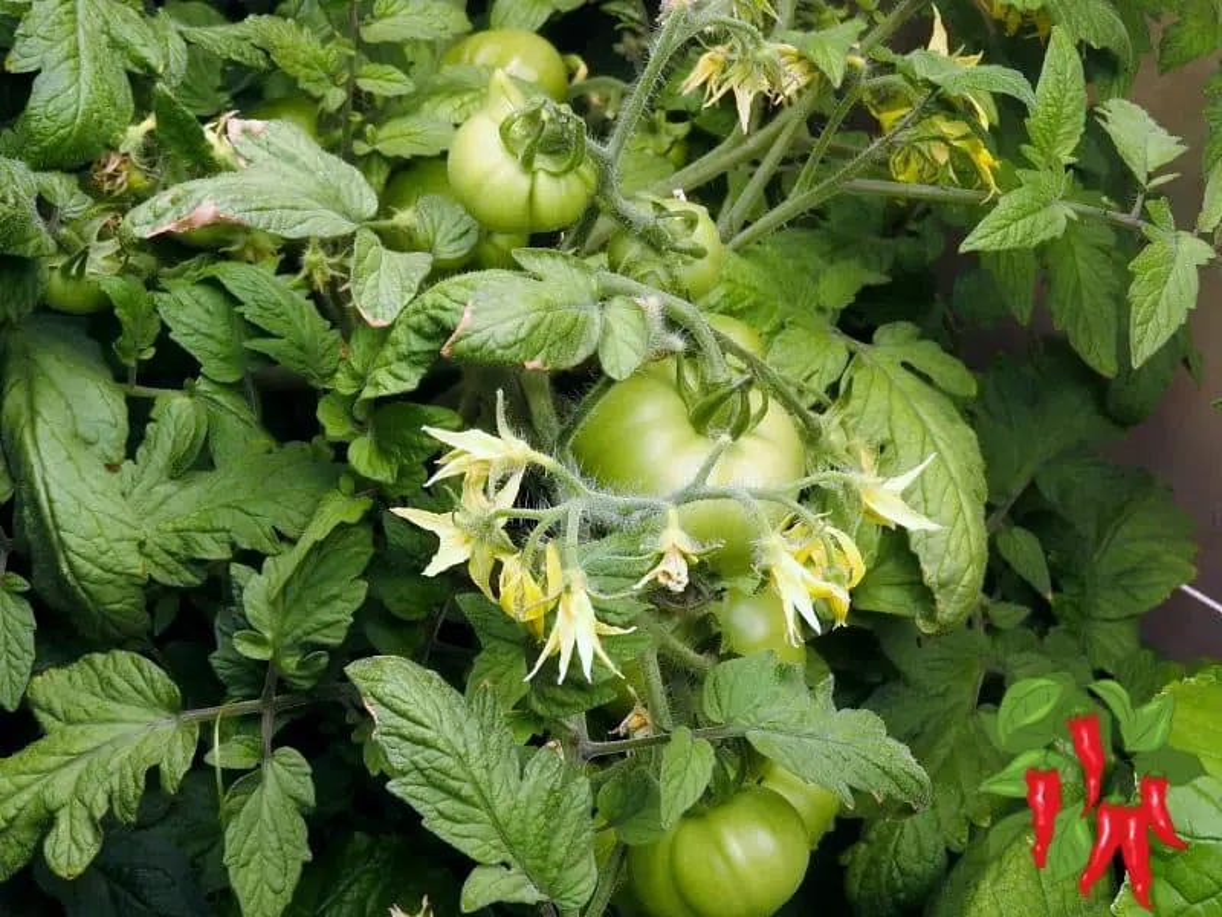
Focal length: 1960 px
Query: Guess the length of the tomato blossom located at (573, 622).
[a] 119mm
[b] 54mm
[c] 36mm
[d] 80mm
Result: [c]
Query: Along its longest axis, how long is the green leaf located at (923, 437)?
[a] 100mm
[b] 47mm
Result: [a]
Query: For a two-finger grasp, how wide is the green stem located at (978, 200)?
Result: 4mm.
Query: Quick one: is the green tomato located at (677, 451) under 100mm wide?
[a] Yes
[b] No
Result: [a]
